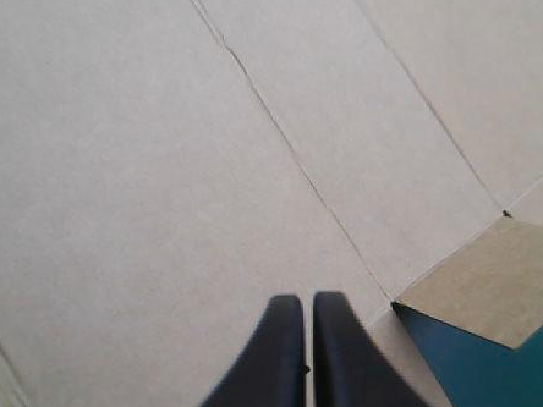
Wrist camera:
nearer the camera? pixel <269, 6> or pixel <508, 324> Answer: Pixel <508, 324> is closer.
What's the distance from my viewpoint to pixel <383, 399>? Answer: It's about 7.9 centimeters away.
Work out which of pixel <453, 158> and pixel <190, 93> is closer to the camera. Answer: The nearer one is pixel <190, 93>.
